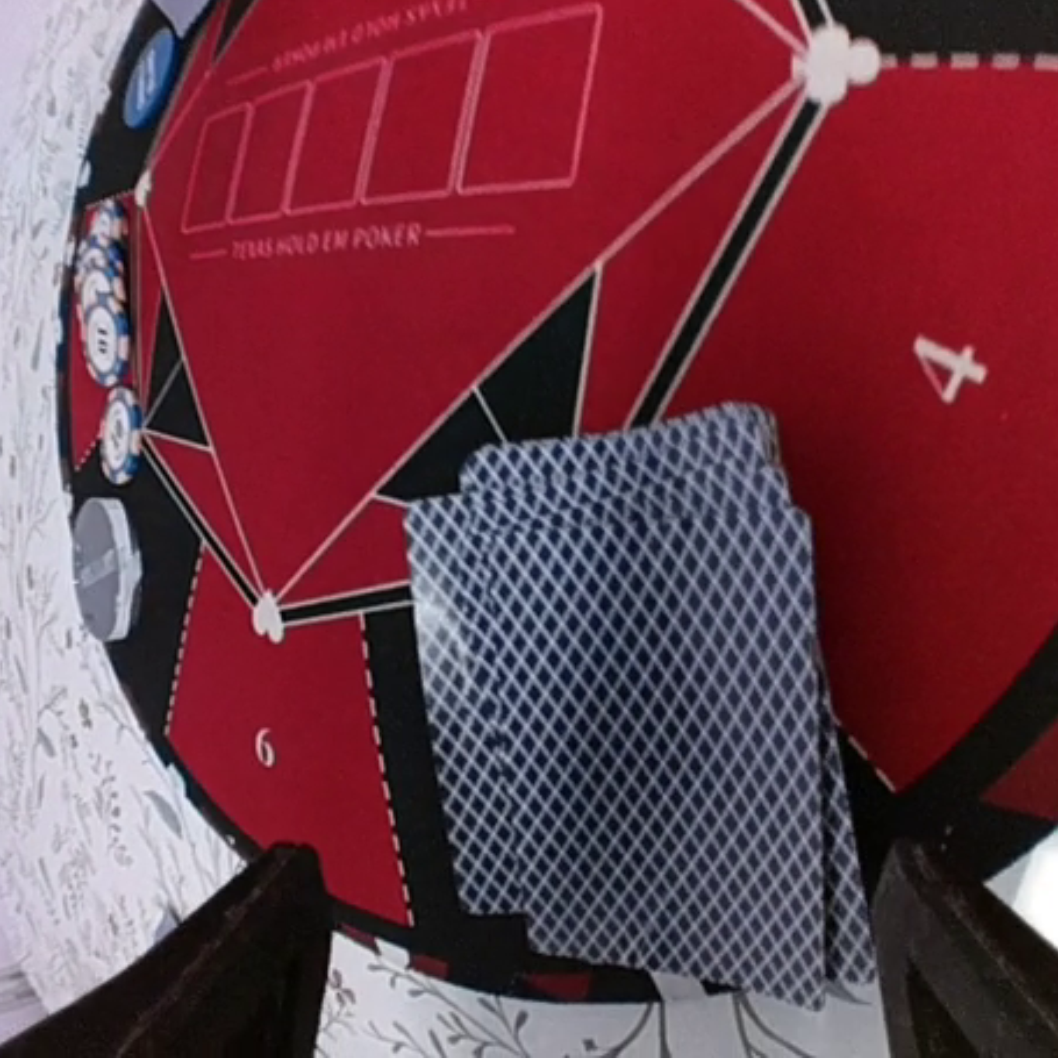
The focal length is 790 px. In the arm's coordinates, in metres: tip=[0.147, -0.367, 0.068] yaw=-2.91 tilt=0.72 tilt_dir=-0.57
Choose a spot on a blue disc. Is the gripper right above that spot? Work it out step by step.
Blue disc: at (149, 82)
Going straight down, the gripper lands at: (701, 819)
Error right in the image ~ -0.265 m
Error up in the image ~ 0.244 m
Image right, in the arm's axes = (cos(yaw), sin(yaw)) = (cos(-2.91), sin(-2.91)) = (-0.973, -0.230)
Image up, in the arm's axes = (-sin(yaw), cos(yaw)) = (0.230, -0.973)
Move = error right * image right + error up * image up = -0.265 * (-0.973, -0.230) + 0.244 * (0.230, -0.973) = (0.314, -0.176) m
New position = tip + move = (0.147, -0.367) + (0.314, -0.176) = (0.461, -0.543) m
Distance to move = sqrt(0.314**2 + (-0.176)**2) = 0.360 m
Lined up (within 0.02 m)? 0.360 >= 0.02, so no
